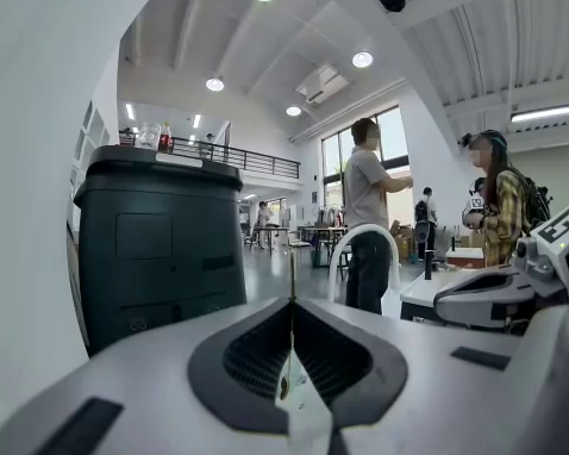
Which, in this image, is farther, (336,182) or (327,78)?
(336,182)

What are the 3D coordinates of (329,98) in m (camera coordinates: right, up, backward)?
(1.467, 4.223, -4.930)

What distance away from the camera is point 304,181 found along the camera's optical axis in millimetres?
6536

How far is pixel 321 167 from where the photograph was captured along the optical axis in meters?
6.073

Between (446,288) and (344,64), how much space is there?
568.0 centimetres

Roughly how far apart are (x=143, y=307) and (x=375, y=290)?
46.43 inches

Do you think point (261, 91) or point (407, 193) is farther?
point (261, 91)

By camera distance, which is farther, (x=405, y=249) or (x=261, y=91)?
(x=261, y=91)

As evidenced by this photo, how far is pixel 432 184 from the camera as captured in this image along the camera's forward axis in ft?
11.010

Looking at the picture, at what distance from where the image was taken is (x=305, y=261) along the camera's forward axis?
385.0 cm

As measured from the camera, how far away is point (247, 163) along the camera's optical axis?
5.540 metres

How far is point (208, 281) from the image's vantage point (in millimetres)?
538

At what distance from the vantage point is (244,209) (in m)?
5.827

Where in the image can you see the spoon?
(293, 275)

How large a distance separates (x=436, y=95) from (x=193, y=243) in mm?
3020

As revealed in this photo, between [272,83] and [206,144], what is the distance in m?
2.785

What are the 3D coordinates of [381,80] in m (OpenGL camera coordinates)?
(2.595, 3.869, -3.505)

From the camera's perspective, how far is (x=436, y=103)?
1.638 m
